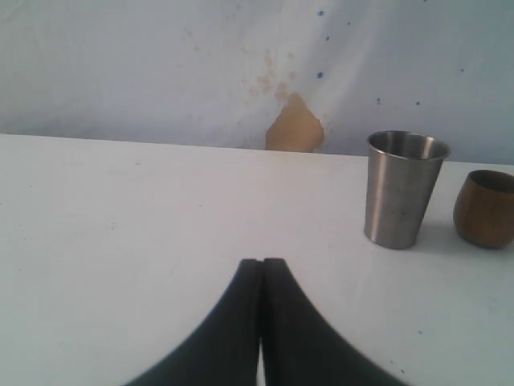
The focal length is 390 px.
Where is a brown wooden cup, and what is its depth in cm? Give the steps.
Position in the image: (484, 205)
Edge pixels: (483, 170), (483, 247)
Size in the image = 247 - 170 = 77 px
Actual size ≈ 9.6 cm
Depth = focal length * actual size / size in the image = 390 * 9.6 / 77 = 48.6 cm
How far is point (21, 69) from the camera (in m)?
0.801
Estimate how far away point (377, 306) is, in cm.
38.9
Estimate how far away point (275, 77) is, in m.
0.754
